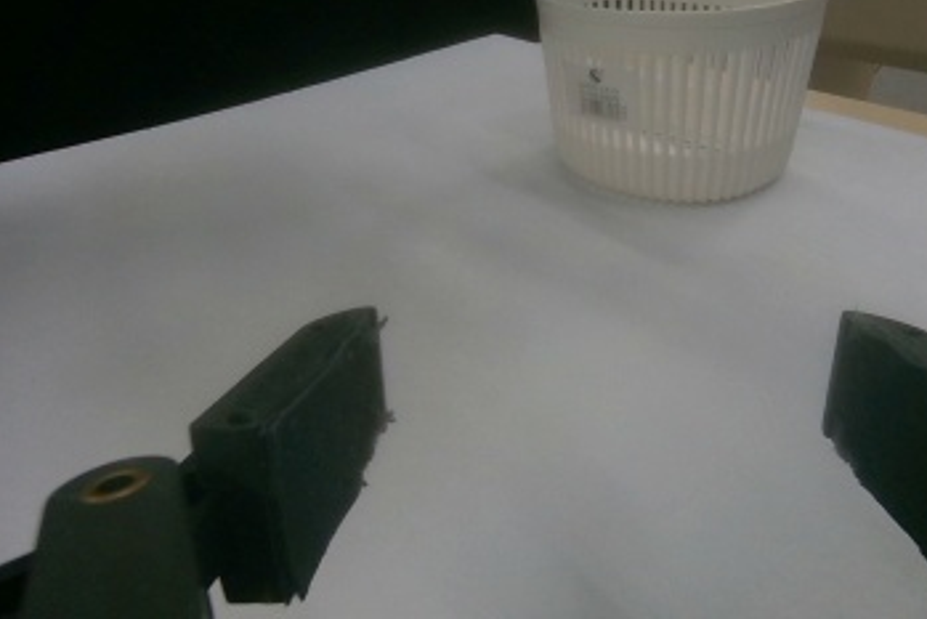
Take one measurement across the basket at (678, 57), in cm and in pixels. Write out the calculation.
Physical size ≈ 13.7 cm
Edge pixels: (551, 91), (803, 91)
Size in pixels = 803 - 551 = 252 px
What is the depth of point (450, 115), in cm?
44.4
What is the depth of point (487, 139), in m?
0.41
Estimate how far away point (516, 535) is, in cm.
17.6
